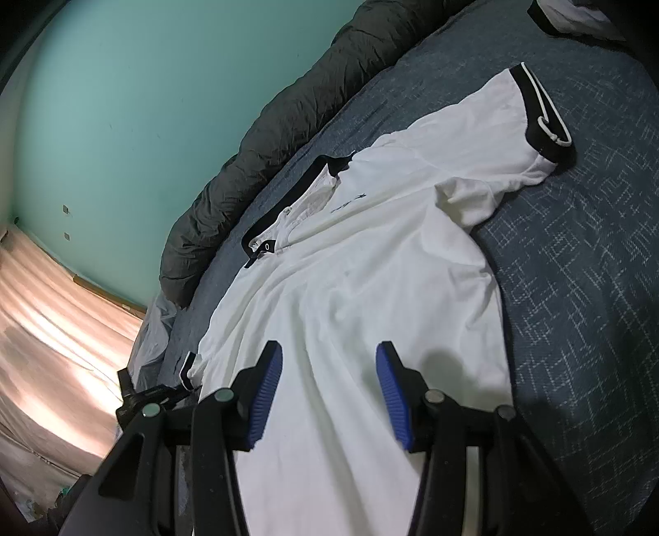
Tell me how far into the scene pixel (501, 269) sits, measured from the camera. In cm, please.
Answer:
The range from the camera to pixel (501, 269) is 13.1 cm.
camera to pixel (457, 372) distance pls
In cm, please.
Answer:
Along the camera's viewing axis, pixel (457, 372) is 11.9 cm out.
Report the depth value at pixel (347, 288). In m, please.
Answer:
Looking through the camera, pixel (347, 288) is about 0.224 m away.
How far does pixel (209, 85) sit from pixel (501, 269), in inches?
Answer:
Pixel (501, 269) and pixel (209, 85) are 49.1 in apart.
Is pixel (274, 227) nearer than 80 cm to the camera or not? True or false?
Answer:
True.
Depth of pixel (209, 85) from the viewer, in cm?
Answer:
Measured from the camera, pixel (209, 85) is 77.5 cm away.
